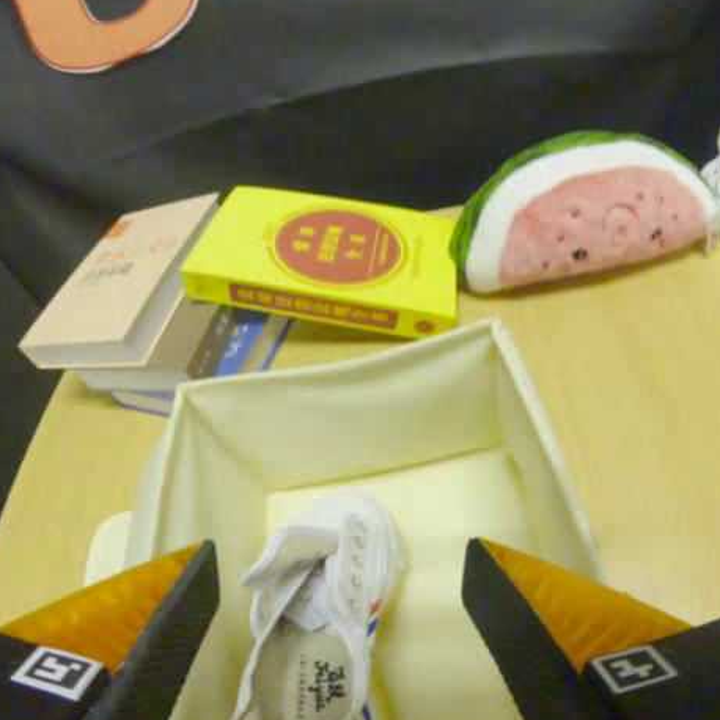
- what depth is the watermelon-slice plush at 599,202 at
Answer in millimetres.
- 417 millimetres.
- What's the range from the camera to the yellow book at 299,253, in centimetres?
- 47.4 centimetres.
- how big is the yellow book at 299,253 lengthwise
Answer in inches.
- 9.9 inches.
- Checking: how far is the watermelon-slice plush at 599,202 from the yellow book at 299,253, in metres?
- 0.290 metres.
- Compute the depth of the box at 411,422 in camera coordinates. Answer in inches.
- 11.9 inches.
